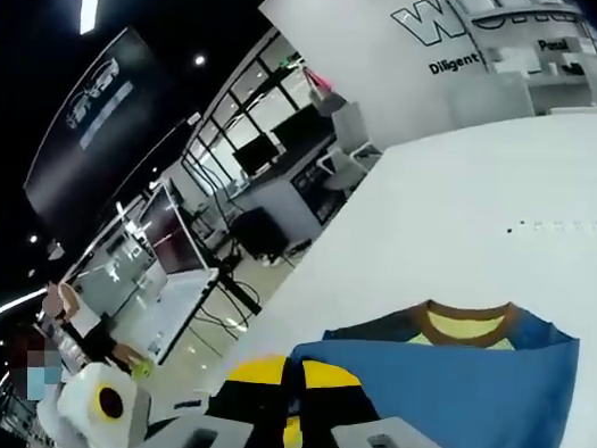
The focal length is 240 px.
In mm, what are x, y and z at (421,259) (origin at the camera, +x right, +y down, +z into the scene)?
(216, 58, 379)

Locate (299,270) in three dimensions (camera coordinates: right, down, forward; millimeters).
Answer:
(3, 115, 592)

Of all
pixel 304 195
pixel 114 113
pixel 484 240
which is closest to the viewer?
pixel 484 240

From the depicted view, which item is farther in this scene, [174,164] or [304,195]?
[174,164]

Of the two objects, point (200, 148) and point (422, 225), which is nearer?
point (422, 225)

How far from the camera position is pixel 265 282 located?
2.19 meters

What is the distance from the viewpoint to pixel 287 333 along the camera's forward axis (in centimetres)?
42.3

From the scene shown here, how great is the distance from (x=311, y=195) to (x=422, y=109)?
150.2cm

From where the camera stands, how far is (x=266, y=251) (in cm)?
263.7

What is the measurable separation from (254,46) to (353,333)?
396.5cm

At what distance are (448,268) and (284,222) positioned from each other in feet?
7.05

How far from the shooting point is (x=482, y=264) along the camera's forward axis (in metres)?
0.28

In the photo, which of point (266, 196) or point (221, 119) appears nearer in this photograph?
point (266, 196)

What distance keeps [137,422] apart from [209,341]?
2.24 m

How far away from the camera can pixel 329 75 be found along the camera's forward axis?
2.26 meters

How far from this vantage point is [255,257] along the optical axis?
2.70 m

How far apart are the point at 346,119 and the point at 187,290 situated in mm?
1941

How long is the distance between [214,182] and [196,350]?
13.021 feet

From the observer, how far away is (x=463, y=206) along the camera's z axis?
41.0cm

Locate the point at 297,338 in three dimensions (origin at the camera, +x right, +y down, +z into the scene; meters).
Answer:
(-0.001, 0.205, 0.397)

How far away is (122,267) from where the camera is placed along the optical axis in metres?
4.22

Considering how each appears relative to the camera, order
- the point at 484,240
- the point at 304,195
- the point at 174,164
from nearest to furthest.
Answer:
1. the point at 484,240
2. the point at 304,195
3. the point at 174,164

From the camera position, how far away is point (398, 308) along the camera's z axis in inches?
12.81
